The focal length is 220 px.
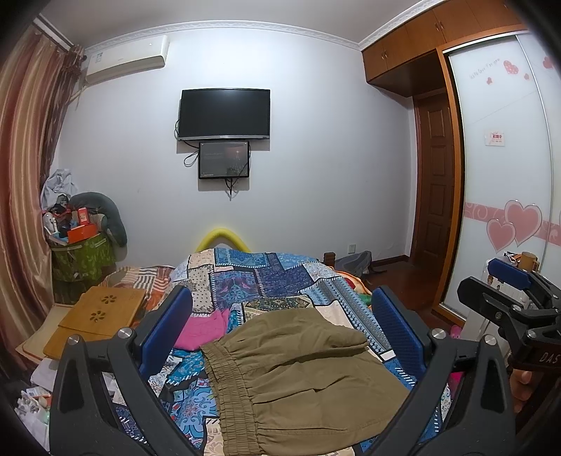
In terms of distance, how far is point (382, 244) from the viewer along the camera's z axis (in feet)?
7.351

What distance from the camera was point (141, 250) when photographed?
1.536 metres

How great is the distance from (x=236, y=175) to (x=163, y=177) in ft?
1.951

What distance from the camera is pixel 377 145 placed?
1971mm

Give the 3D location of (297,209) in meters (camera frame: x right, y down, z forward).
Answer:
(0.135, -0.144, 1.860)

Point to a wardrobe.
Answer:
(505, 158)

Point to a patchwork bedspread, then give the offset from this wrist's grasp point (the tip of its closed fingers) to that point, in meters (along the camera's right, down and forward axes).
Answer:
[267,274], offset (-0.063, 0.175, 0.800)

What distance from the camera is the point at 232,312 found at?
0.614 m

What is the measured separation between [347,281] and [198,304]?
57.5 centimetres

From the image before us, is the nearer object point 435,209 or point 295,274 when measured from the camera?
point 295,274

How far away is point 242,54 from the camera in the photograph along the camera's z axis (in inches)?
56.41

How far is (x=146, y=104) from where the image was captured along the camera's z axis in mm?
1316

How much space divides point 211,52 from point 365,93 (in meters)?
1.570

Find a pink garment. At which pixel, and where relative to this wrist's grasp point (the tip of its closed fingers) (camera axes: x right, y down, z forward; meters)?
(207, 326), offset (-0.227, 0.273, 0.454)

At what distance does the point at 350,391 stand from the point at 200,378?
11.60 inches

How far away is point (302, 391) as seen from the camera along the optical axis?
0.284m

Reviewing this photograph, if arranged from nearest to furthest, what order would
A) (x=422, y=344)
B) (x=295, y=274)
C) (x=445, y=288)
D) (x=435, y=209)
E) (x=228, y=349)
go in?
1. (x=422, y=344)
2. (x=228, y=349)
3. (x=295, y=274)
4. (x=445, y=288)
5. (x=435, y=209)

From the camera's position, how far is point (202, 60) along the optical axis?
1352 mm

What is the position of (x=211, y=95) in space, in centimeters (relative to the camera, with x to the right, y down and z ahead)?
(-54.4, -102.0, 140.6)

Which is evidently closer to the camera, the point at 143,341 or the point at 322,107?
the point at 143,341

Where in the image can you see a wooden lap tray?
(98,316)
